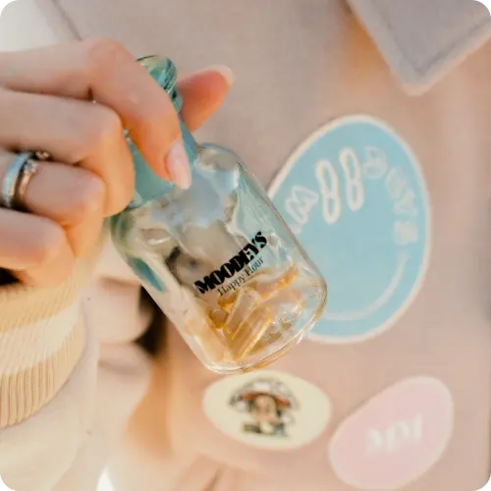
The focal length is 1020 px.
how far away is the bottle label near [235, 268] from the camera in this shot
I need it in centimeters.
31.3 cm
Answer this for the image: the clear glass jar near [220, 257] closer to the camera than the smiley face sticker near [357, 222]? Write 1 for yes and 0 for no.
1
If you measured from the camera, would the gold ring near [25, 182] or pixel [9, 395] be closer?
the gold ring near [25, 182]
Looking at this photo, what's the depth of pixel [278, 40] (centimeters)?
37.4 cm
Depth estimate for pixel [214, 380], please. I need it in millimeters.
409 mm
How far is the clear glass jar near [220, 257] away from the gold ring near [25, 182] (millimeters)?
68 mm
